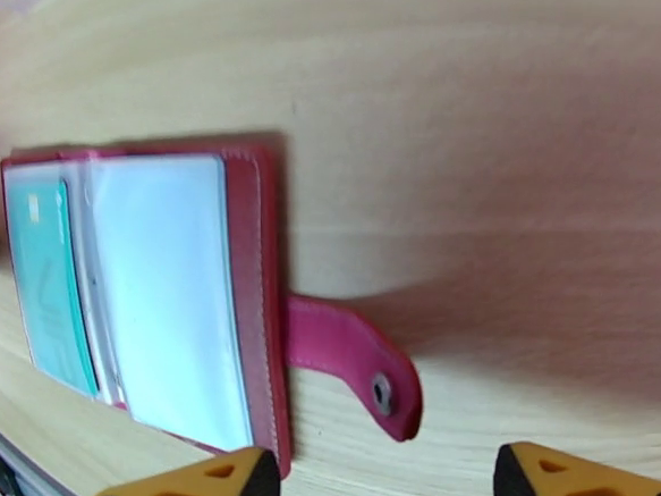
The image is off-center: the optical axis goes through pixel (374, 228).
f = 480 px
Query: From the gripper's fingertips, what is the position of the teal credit card, in centimeters? Axes: x right, y down, z forward.
Result: (-13.8, -6.0, 5.9)
Query: Taking the point where the gripper's fingers meet when closed as the origin, give the x, y, z location of the red wallet in centimeters along the camera axes, x right, y down, z forward.
Result: (-2.9, -2.2, 4.1)
